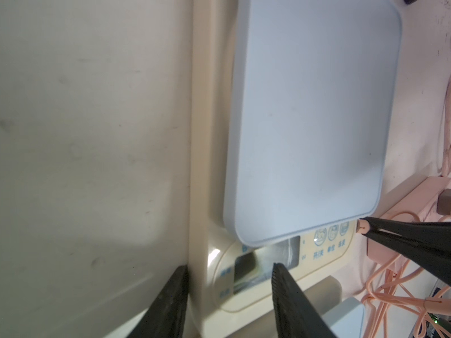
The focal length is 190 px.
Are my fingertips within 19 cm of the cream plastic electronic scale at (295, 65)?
Yes.

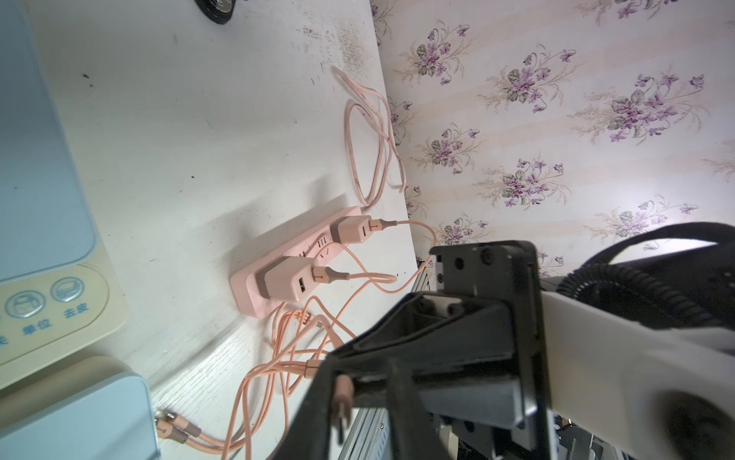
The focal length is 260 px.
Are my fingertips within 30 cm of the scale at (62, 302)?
Yes.

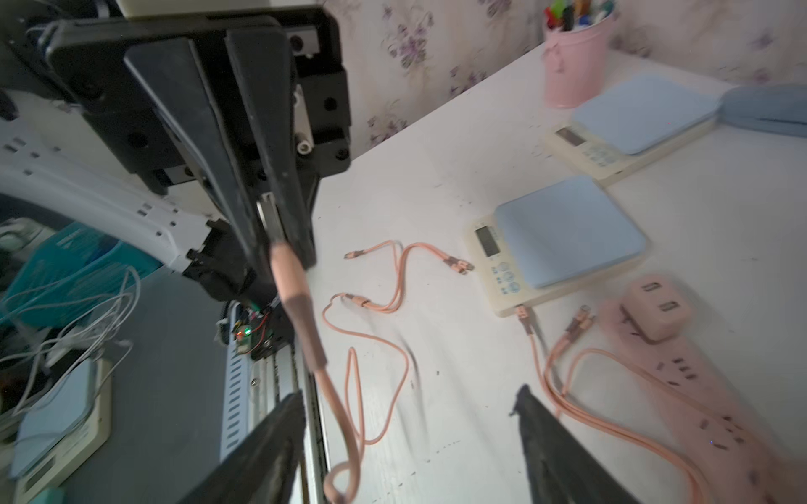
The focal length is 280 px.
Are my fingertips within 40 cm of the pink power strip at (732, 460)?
Yes.

